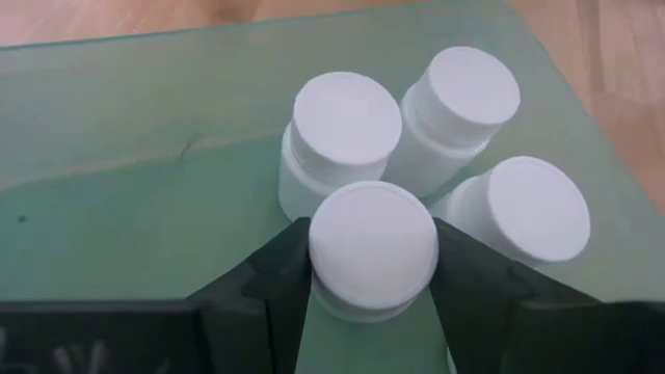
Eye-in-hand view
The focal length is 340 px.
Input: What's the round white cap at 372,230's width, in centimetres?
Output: 3.5 cm.
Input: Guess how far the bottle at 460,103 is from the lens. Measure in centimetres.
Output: 11.8 cm.
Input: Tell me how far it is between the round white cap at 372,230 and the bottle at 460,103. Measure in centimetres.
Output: 5.8 cm.
